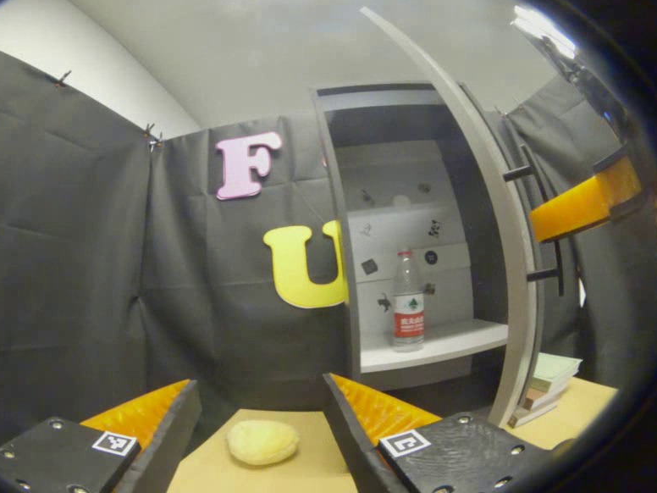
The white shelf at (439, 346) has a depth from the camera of 52.2 centimeters.
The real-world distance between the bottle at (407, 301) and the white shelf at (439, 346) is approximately 14.9 centimeters.
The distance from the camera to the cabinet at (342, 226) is 47.4 centimeters.
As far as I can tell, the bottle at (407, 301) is 52.5 centimeters from the camera.
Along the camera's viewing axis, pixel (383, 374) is 71.1 centimeters out.
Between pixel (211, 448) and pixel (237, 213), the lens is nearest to pixel (211, 448).
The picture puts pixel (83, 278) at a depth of 62.6 centimeters.
